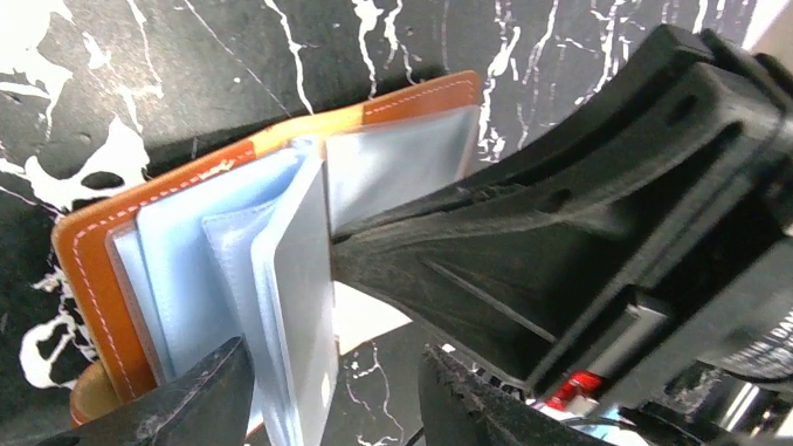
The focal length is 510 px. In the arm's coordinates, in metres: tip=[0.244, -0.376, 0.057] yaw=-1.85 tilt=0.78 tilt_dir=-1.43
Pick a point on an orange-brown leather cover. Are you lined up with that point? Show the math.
Orange-brown leather cover: pixel (443, 94)
Going straight down, the gripper lands at: (314, 333)
Gap right in the image ≈ 0.078 m
Gap up in the image ≈ 0.055 m
Image right, in the arm's axes = (cos(yaw), sin(yaw)) = (cos(-1.85), sin(-1.85)) = (-0.276, -0.961)
Image up, in the arm's axes = (-sin(yaw), cos(yaw)) = (0.961, -0.276)
Move = gap right × image right + gap up × image up = 0.078 × (-0.276, -0.961) + 0.055 × (0.961, -0.276) = (0.031, -0.090) m
New position = tip + move = (0.244, -0.376) + (0.031, -0.090) = (0.275, -0.466) m
Length of the move = √(0.031² + (-0.090)²) = 0.095 m
Lined up (within 0.02 m)? 0.095 ≥ 0.02, so no
